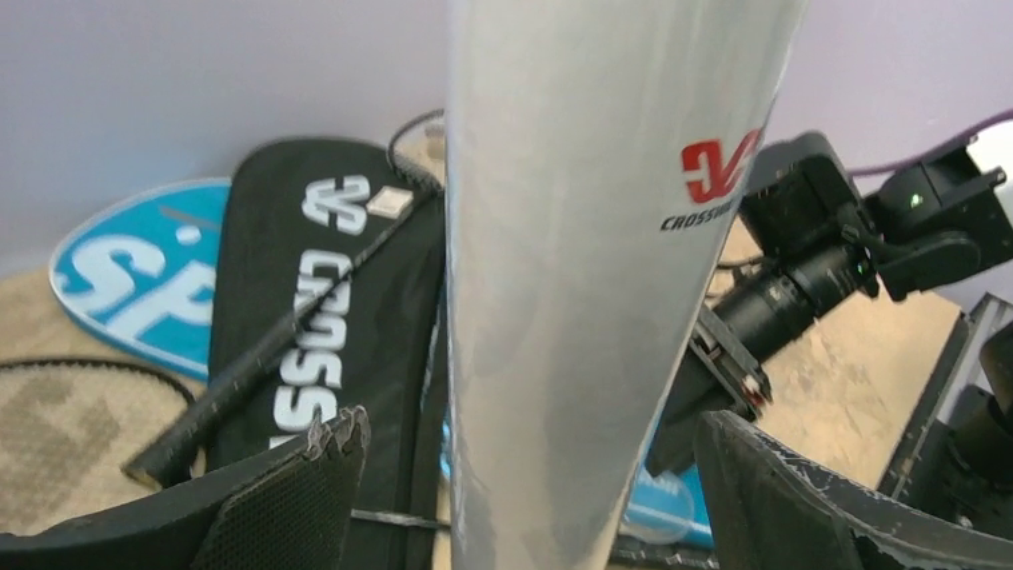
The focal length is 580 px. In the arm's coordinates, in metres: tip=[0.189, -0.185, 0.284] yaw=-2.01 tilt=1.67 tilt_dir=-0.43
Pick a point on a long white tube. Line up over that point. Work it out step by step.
Long white tube: at (610, 92)
Going straight down, the gripper lands at: (544, 423)
Error right in the image ≈ 0.002 m
Error up in the image ≈ -0.005 m (as if seen from straight overhead; perspective puts the point's pixel above the landing spot)
Image right, in the arm's axes = (cos(yaw), sin(yaw)) = (cos(-2.01), sin(-2.01)) = (-0.425, -0.905)
Image up, in the arm's axes = (-sin(yaw), cos(yaw)) = (0.905, -0.425)
Move = error right × image right + error up × image up = 0.002 × (-0.425, -0.905) + (-0.005) × (0.905, -0.425) = (-0.005, 0.000) m
Target = tip + move = (0.189, -0.185) + (-0.005, 0.000) = (0.184, -0.185) m
Distance to move = √((-0.005)² + 0.000²) = 0.005 m
Already lined up (within 0.02 m)? 0.005 < 0.02, so yes
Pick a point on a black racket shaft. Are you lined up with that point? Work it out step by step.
Black racket shaft: at (159, 466)
Going straight down, the gripper lands at: (544, 423)
Error right in the image ≈ -0.239 m
Error up in the image ≈ 0.124 m (as if seen from straight overhead; perspective puts the point's pixel below the landing spot)
Image right, in the arm's axes = (cos(yaw), sin(yaw)) = (cos(-2.01), sin(-2.01)) = (-0.425, -0.905)
Image up, in the arm's axes = (-sin(yaw), cos(yaw)) = (0.905, -0.425)
Move = error right × image right + error up × image up = -0.239 × (-0.425, -0.905) + 0.124 × (0.905, -0.425) = (0.214, 0.164) m
Target = tip + move = (0.189, -0.185) + (0.214, 0.164) = (0.403, -0.021) m
Distance to move = √(0.214² + 0.164²) = 0.270 m
Lined up (within 0.02 m)? 0.270 ≥ 0.02, so no
